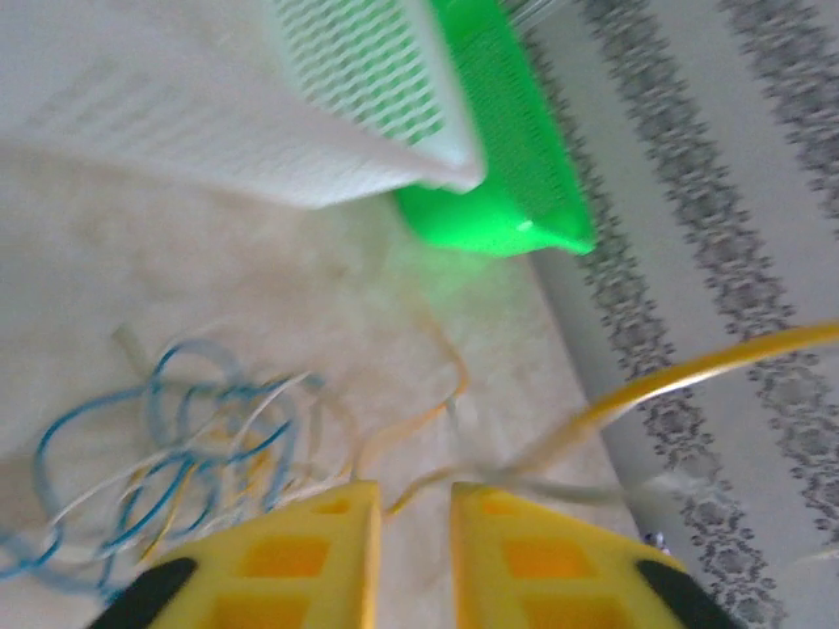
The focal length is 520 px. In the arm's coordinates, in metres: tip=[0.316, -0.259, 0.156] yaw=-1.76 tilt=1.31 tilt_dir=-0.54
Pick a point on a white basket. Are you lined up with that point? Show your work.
White basket: pixel (304, 104)
Spot straight below the gripper: (63, 596)
Error right in the picture ≈ -0.027 m (measured parallel to the ground, though from here the point appears right of the landing spot)
Error up in the picture ≈ 0.138 m
Picture right, in the arm's axes = (cos(yaw), sin(yaw)) = (cos(-1.76), sin(-1.76)) = (-0.188, -0.982)
Picture up, in the arm's axes = (-sin(yaw), cos(yaw)) = (0.982, -0.188)
Move = error right × picture right + error up × picture up = -0.027 × (-0.188, -0.982) + 0.138 × (0.982, -0.188) = (0.141, 0.001) m
New position = tip + move = (0.316, -0.259) + (0.141, 0.001) = (0.457, -0.258) m
Length of the move = √(0.141² + 0.001²) = 0.141 m
Lined up (within 0.02 m)? 0.141 ≥ 0.02, so no
